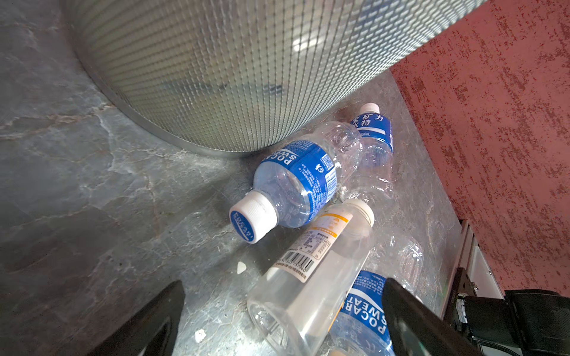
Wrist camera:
- the blue-labelled Pocari Sweat bottle near [296, 182] gripper-relative location: right: 12 millimetres / up: 17 millimetres / forward: 71 millimetres
